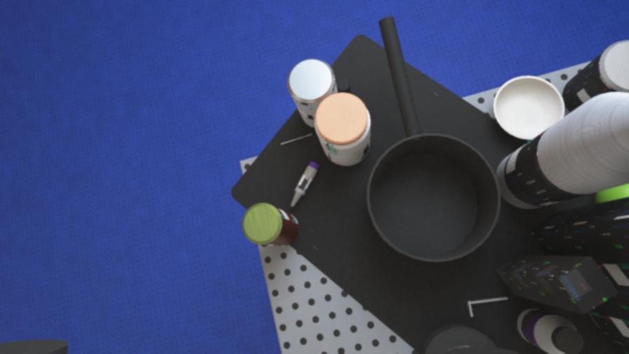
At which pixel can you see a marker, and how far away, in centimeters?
(304,182), 63.0 centimeters

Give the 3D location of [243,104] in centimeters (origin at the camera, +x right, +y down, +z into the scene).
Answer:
(-28.1, -28.9, 159.4)

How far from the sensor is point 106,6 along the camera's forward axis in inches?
69.59

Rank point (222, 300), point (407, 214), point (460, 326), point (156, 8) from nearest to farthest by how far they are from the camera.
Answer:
point (460, 326) → point (407, 214) → point (222, 300) → point (156, 8)

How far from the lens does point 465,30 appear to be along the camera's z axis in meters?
1.528

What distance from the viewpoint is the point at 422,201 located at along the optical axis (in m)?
0.613

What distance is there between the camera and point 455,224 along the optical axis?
60.1cm

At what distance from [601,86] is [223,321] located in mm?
1327

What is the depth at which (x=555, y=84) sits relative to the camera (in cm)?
62.4

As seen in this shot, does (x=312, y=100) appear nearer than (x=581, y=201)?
Yes

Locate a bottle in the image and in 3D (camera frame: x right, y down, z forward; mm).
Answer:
(550, 332), at (286, 189, 487)

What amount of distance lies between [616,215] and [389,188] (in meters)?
0.294

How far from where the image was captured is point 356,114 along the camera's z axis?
1.706ft

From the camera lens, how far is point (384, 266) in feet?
1.992

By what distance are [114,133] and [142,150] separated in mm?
153

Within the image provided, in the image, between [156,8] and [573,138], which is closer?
[573,138]

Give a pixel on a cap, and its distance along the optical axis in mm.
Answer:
[344,86], 638 mm

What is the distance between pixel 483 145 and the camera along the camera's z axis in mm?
621

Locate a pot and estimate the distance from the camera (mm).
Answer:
(429, 182), 617 mm

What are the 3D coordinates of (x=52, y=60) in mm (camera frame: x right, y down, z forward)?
(-1148, -512, 1753)

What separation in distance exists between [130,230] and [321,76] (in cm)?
129.4
